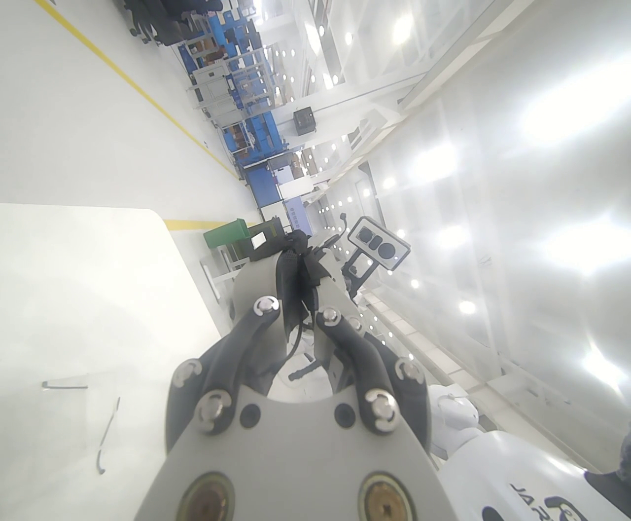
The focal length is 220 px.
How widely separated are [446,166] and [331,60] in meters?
3.98

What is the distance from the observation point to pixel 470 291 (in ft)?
14.58

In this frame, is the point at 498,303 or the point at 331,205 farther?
the point at 331,205

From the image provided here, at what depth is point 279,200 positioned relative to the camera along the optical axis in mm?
6627

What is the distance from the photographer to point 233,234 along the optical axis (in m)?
2.55

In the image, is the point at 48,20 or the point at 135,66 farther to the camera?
the point at 135,66

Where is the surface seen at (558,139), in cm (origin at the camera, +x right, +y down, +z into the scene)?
(300.1, -139.7, 258.4)

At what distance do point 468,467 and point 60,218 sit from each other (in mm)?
783

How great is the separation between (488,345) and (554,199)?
10.120 feet

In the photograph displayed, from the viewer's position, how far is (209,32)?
4.11 metres

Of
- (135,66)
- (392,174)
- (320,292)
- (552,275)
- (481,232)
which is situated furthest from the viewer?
(392,174)

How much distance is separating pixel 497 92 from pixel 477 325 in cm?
407.2

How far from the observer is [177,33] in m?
2.92

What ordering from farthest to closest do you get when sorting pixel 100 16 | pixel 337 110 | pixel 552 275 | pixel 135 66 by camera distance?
pixel 337 110 → pixel 552 275 → pixel 135 66 → pixel 100 16

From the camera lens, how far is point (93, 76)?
1.72 m

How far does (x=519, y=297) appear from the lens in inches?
140.96

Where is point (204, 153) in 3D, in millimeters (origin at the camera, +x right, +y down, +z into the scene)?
(-1755, -1860, 3893)

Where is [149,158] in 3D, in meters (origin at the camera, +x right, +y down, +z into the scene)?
(-1.457, -0.945, 2.076)

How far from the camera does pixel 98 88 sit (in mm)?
1729

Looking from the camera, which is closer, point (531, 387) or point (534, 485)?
point (534, 485)

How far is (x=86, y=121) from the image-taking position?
147.1cm

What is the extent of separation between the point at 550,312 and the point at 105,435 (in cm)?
493.4

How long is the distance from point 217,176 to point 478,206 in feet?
15.11
